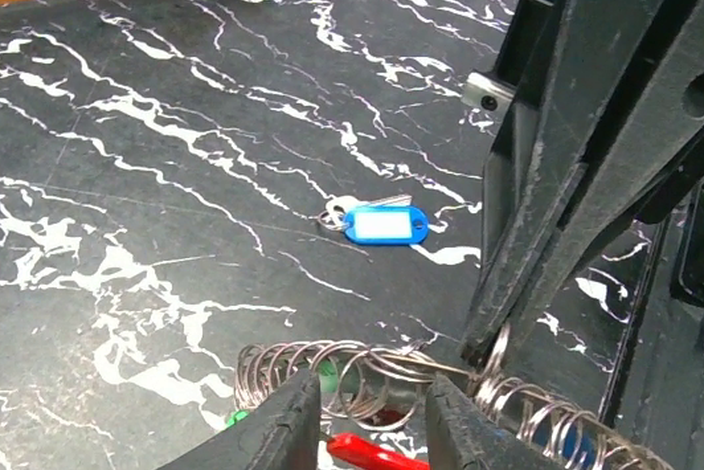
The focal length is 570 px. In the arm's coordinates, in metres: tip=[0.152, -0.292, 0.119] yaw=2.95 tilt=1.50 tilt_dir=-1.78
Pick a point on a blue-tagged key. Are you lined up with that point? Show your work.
Blue-tagged key: at (376, 224)
Spot straight below the gripper: (362, 403)
Gap right in the image ~ 0.021 m
Gap up in the image ~ 0.153 m
Image right, in the arm's axes = (cos(yaw), sin(yaw)) = (cos(2.95), sin(2.95)) = (-0.982, 0.190)
Image up, in the arm's axes = (-sin(yaw), cos(yaw)) = (-0.190, -0.982)
Move = gap right * image right + gap up * image up = 0.021 * (-0.982, 0.190) + 0.153 * (-0.190, -0.982) = (-0.050, -0.146) m
Goal = tip + move = (0.152, -0.292) + (-0.050, -0.146) = (0.102, -0.438) m
Distance to move = sqrt((-0.050)**2 + (-0.146)**2) = 0.154 m
Lined up (within 0.02 m)? 0.154 >= 0.02, so no
